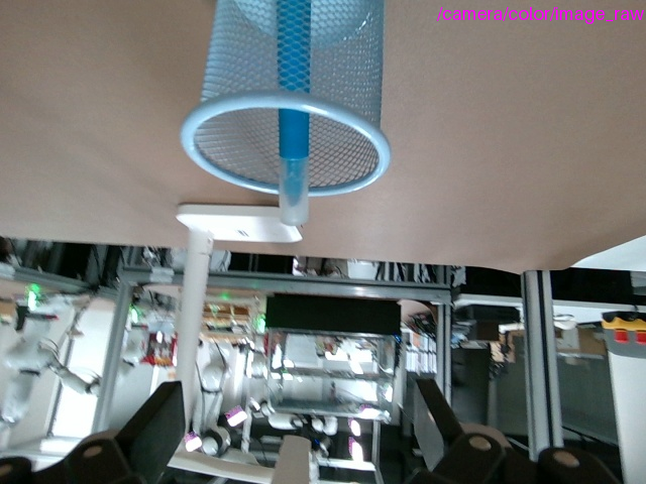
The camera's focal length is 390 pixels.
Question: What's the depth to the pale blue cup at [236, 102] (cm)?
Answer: 12.8 cm

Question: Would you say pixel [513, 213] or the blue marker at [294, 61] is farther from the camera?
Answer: Pixel [513, 213]

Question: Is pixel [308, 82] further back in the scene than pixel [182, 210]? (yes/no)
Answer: No

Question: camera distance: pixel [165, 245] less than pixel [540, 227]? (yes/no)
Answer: No

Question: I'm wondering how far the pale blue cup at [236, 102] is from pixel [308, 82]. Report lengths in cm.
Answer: 2.5 cm

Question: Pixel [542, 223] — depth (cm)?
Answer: 50.3 cm

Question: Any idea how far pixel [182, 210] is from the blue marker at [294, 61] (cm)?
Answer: 43.5 cm

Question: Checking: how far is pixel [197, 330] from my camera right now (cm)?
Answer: 55.2 cm

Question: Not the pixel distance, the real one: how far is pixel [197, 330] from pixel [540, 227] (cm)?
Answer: 49.1 cm

